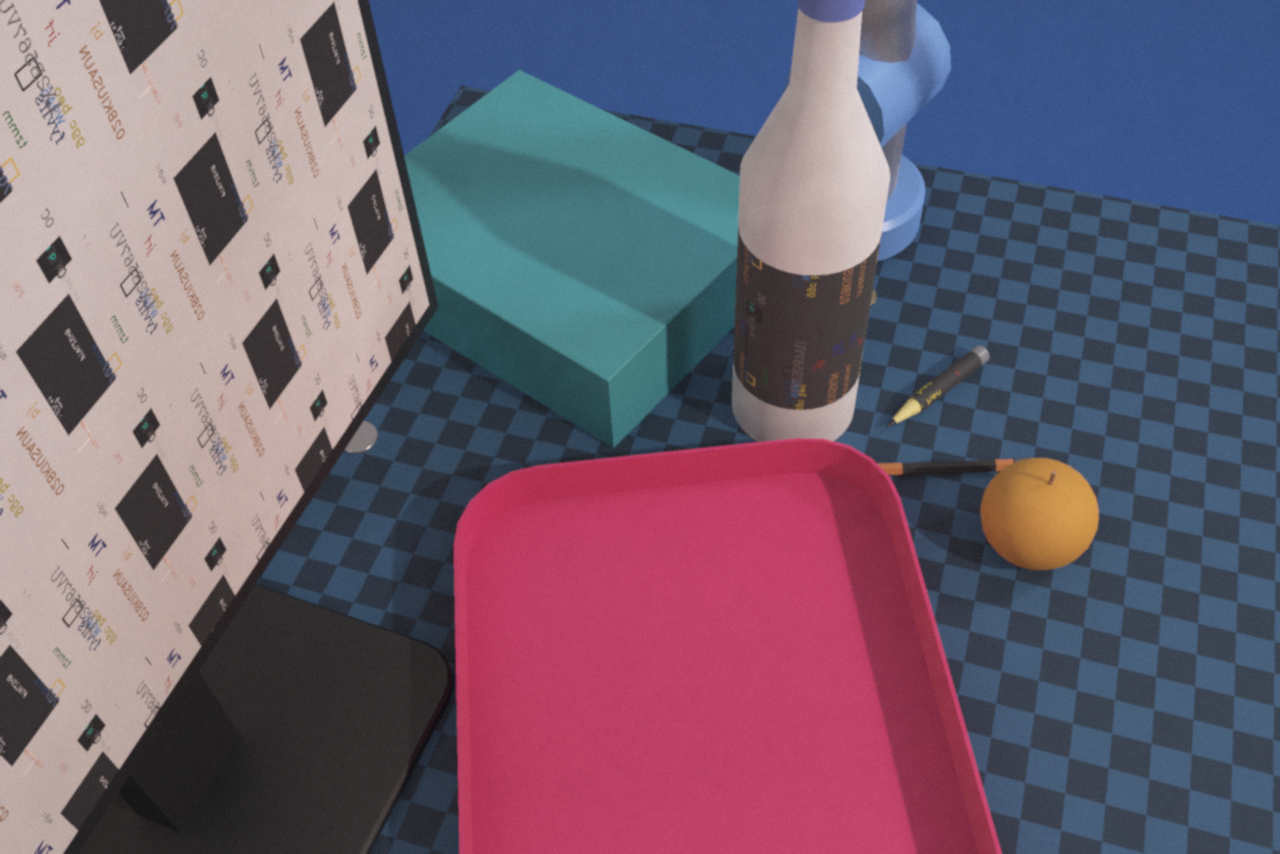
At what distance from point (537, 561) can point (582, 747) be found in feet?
0.383

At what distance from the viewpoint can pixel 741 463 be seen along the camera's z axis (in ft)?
2.444

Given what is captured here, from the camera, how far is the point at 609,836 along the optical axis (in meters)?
0.625

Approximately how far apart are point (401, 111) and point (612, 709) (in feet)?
6.344

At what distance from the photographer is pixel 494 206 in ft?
2.697

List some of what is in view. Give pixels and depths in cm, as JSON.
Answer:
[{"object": "pencil", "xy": [947, 466], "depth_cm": 75.2}]

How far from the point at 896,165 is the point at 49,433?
570 mm

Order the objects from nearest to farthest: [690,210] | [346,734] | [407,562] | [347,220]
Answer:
[347,220] → [346,734] → [407,562] → [690,210]

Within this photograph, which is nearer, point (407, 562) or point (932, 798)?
point (932, 798)

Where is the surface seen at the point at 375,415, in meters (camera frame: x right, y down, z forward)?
(-0.166, -0.007, 0.800)

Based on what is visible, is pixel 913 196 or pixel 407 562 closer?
pixel 407 562

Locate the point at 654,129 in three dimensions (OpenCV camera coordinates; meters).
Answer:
(0.011, -0.226, 0.965)

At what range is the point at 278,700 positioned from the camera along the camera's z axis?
669 mm

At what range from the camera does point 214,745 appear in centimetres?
63.5

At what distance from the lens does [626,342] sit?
74.5 centimetres

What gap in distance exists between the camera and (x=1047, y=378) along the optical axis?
2.626ft

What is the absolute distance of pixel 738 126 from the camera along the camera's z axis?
7.669 ft

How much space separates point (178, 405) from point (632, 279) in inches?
12.98
